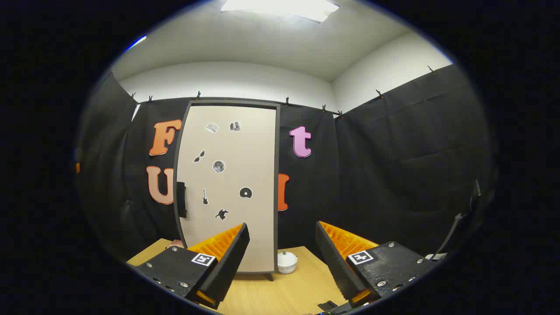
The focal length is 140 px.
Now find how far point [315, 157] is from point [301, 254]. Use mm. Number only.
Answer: 924
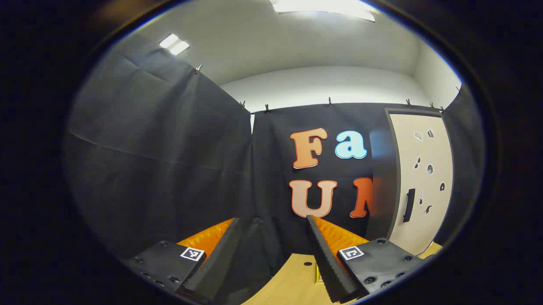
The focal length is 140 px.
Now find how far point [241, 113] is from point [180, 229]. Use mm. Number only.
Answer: 1010
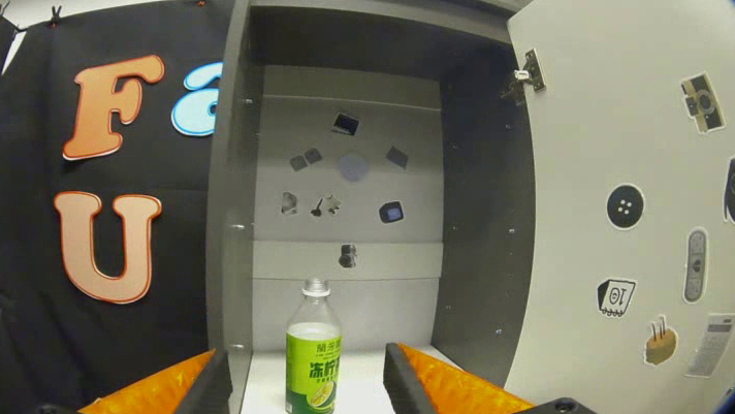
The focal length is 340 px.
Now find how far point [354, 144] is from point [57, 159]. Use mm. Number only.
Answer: 794
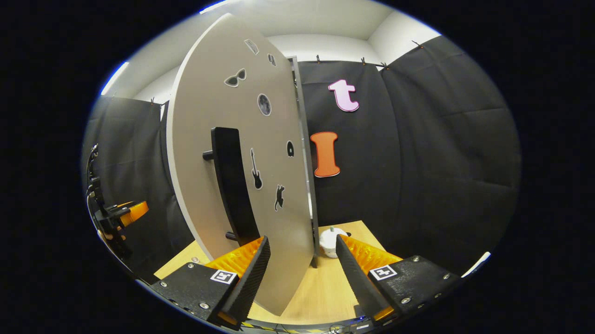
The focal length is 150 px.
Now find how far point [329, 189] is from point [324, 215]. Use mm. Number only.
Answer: 228
